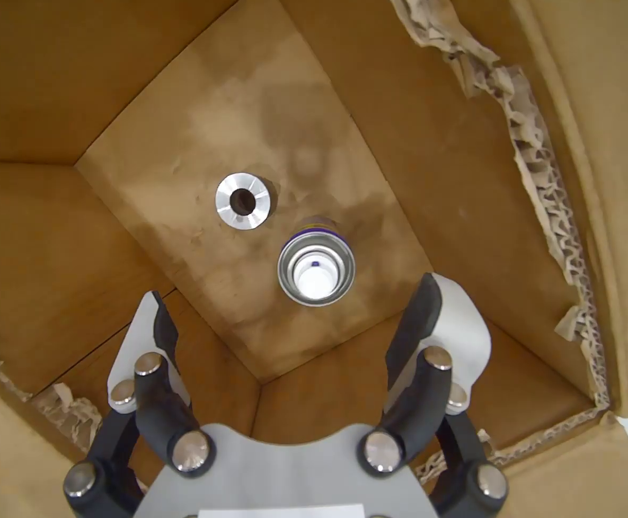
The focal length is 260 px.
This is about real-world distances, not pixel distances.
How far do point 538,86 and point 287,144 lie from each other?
0.173m

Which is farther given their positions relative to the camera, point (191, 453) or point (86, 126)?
point (86, 126)

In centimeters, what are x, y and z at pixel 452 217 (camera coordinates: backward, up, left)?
(-14.6, 2.2, -7.7)

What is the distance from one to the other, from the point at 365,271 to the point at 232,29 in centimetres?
22.5

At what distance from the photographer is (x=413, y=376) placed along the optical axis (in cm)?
7.6

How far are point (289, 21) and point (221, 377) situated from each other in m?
0.304

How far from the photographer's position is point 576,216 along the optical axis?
0.077 m

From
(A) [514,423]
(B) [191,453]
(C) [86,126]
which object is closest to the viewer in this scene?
(B) [191,453]

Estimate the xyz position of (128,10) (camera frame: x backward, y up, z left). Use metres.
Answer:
(-0.130, 0.142, 0.105)

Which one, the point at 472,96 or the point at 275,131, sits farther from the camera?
the point at 275,131

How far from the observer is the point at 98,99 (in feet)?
0.564

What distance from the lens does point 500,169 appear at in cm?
8.9

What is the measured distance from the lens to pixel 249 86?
198 mm

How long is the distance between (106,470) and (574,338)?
16.1 cm

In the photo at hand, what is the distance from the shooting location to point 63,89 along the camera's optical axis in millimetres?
145

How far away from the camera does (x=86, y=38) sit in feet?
0.416

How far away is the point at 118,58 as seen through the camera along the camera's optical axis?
0.155 metres

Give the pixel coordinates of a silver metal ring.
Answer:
(242, 199)

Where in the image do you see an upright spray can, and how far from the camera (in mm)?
(316, 269), 134 mm
